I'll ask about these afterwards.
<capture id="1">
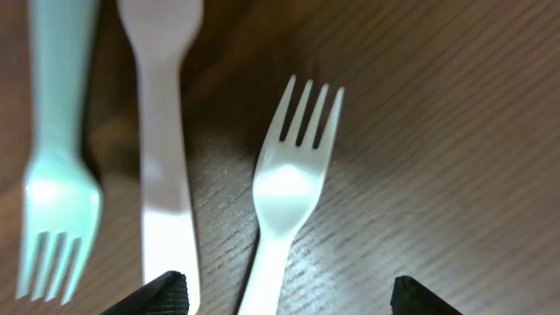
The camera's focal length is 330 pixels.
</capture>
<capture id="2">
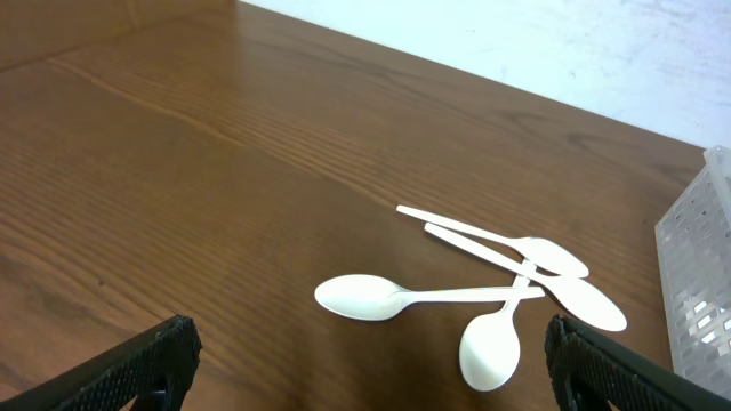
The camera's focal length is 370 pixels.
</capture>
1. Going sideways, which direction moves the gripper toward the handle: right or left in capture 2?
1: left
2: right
2
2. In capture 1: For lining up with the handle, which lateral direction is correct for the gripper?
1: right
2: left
2
